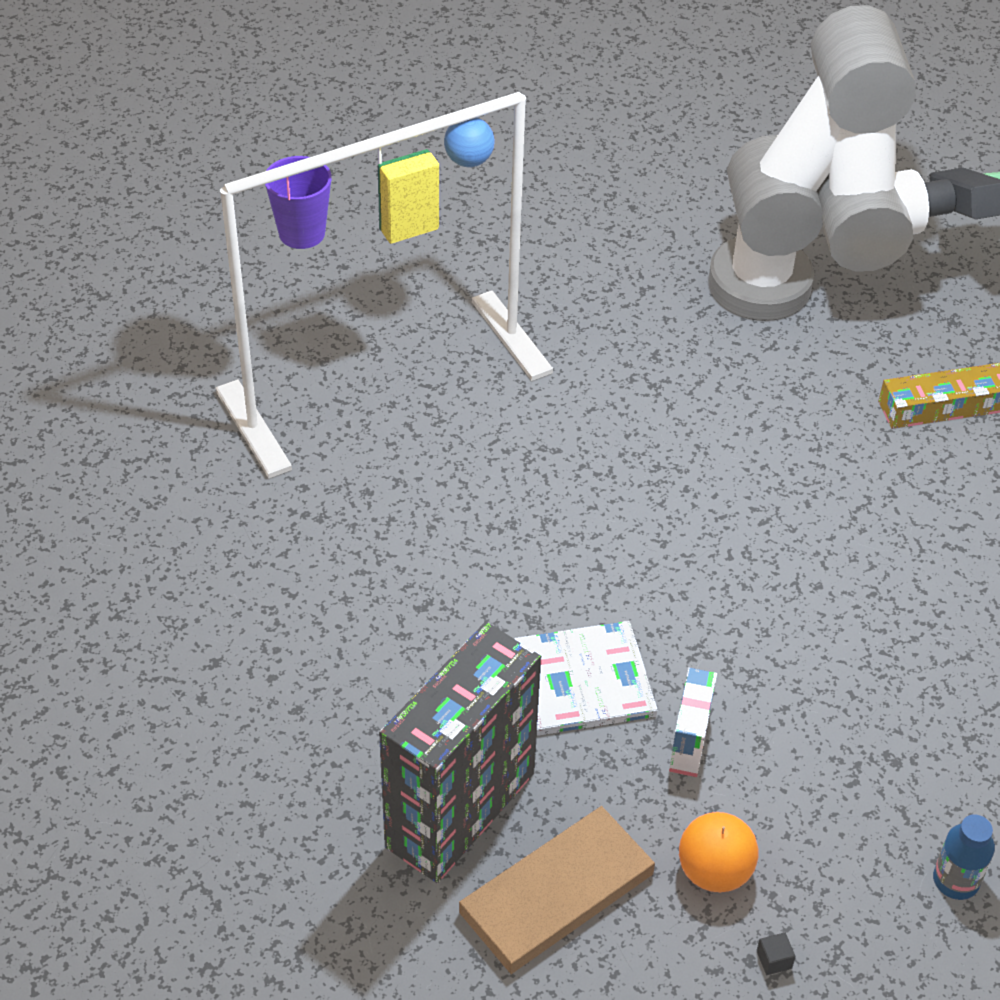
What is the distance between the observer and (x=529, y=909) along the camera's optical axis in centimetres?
184.0

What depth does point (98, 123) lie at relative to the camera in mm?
2665

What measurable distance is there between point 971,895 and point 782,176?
898mm

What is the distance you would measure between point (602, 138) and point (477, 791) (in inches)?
45.43

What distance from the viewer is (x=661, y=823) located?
193.4 centimetres

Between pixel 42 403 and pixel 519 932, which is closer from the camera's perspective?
pixel 519 932

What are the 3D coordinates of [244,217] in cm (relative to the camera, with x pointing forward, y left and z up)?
(253.9, 34.4, 38.0)

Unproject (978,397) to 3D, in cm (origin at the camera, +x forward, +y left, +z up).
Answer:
(229.6, -58.2, 12.5)

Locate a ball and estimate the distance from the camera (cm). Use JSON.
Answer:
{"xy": [469, 142], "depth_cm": 209.4}

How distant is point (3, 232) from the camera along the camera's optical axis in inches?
98.78

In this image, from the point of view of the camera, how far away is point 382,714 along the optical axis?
2015 mm

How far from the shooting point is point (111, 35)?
2.802m

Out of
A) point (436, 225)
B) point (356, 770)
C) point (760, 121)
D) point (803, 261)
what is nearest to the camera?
point (356, 770)

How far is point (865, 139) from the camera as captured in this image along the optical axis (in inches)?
87.69

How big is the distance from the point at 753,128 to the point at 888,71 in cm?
54.0

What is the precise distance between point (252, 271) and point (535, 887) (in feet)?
3.226

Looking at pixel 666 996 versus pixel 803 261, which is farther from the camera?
pixel 803 261

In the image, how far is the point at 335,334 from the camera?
2395 millimetres

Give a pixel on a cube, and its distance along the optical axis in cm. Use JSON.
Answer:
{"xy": [775, 953], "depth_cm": 181.0}
